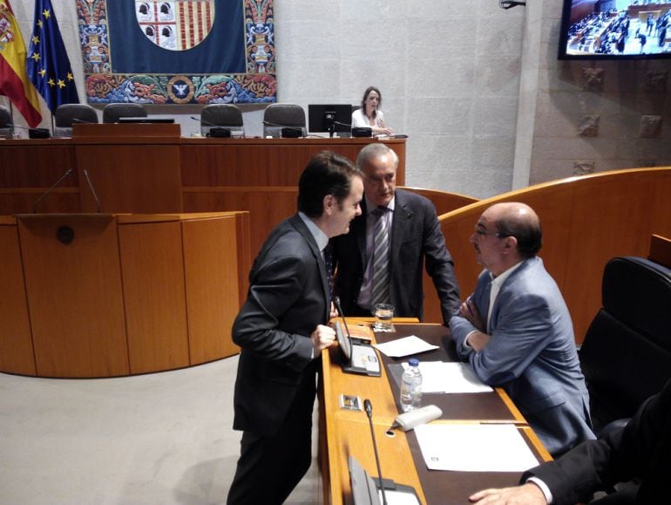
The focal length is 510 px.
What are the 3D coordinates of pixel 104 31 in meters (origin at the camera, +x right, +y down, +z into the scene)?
(-3.18, -3.03, 7.02)

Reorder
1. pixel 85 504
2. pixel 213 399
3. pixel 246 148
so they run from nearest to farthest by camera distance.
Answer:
1. pixel 85 504
2. pixel 213 399
3. pixel 246 148

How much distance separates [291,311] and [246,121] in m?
6.14

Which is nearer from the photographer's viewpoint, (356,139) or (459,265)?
(459,265)

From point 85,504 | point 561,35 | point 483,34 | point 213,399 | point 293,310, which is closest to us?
point 293,310

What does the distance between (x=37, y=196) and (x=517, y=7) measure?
20.3 ft

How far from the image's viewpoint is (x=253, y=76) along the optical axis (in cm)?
718

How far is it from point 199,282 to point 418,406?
2.37 metres

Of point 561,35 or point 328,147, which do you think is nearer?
point 328,147

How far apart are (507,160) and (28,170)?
19.4 ft

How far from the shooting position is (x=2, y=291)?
342cm

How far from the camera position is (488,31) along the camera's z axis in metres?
6.96

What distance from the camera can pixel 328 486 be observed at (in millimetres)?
1471

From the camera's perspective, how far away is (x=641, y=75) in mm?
6039

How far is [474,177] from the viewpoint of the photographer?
7434 mm

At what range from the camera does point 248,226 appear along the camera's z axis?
13.1ft

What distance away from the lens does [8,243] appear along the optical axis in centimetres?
333

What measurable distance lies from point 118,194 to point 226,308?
1404mm

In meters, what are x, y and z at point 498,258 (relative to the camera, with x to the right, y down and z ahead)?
(0.57, 0.02, 1.80)

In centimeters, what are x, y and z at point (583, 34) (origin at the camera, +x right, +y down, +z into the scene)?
(282, -248, 581)

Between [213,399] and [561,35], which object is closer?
[213,399]

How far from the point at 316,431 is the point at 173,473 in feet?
2.57

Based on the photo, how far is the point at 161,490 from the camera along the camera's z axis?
2.45 metres
